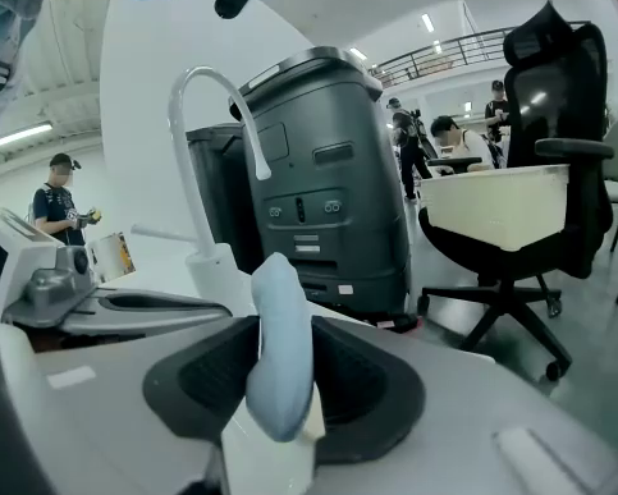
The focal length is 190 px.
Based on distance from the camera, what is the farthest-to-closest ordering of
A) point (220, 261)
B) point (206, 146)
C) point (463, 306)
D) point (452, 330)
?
point (206, 146) > point (463, 306) > point (452, 330) > point (220, 261)

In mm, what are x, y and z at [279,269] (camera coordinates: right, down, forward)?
(-15, 11, 99)

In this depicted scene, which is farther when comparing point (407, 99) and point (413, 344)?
point (407, 99)

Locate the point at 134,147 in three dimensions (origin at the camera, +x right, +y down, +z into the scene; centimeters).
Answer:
(-49.3, -27.1, 37.8)

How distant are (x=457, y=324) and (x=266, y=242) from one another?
2.635ft

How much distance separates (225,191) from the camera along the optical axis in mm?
917

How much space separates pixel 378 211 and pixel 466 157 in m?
0.489

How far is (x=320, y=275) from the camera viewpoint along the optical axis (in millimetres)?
690

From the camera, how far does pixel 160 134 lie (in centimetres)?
42.2

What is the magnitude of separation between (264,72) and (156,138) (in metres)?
0.387

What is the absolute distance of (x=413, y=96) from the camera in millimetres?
3749

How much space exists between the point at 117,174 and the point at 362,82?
2.510 feet

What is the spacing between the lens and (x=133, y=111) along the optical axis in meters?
0.345

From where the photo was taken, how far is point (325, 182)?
559 millimetres

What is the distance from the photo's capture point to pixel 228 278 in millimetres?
196

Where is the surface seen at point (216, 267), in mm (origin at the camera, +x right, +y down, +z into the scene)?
(-93, 22, 184)

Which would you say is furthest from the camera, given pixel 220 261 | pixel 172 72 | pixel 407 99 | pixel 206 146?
pixel 407 99

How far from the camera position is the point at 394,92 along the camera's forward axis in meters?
3.941

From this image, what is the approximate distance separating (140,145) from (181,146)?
47.8 centimetres

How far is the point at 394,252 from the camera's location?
604 mm

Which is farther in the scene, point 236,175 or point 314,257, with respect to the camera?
point 236,175

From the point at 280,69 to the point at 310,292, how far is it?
2.476 ft

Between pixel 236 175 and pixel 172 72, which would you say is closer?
pixel 172 72
